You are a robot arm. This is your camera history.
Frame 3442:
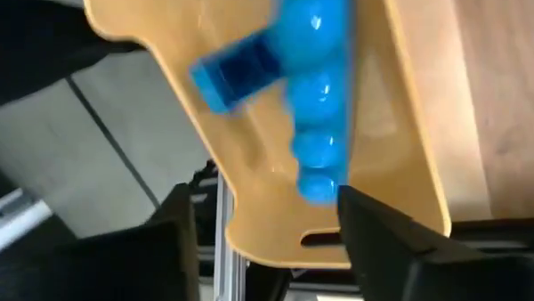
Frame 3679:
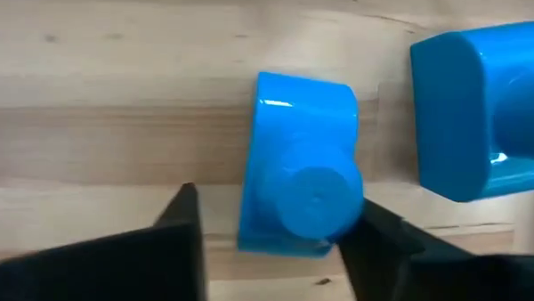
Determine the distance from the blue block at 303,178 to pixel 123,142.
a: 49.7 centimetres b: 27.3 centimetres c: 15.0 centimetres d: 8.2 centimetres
d: 8.2 centimetres
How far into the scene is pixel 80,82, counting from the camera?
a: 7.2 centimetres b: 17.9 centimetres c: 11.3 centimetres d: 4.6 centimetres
c: 11.3 centimetres
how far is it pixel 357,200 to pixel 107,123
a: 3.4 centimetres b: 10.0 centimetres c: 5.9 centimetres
b: 10.0 centimetres
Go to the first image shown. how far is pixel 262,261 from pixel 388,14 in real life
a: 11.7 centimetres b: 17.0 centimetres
b: 17.0 centimetres
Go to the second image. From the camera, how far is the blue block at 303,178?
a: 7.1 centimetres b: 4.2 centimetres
a: 7.1 centimetres
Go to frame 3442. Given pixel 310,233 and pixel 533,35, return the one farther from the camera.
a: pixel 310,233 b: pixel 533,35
a: pixel 310,233
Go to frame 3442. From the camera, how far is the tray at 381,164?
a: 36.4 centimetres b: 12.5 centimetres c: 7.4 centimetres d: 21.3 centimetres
d: 21.3 centimetres
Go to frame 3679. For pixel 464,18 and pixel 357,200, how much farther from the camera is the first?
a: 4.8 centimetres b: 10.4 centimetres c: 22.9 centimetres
a: 4.8 centimetres
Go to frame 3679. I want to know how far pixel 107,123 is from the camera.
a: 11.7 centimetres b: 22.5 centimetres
a: 11.7 centimetres
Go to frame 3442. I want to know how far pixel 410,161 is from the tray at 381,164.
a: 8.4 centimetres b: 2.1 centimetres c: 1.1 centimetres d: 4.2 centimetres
b: 2.1 centimetres
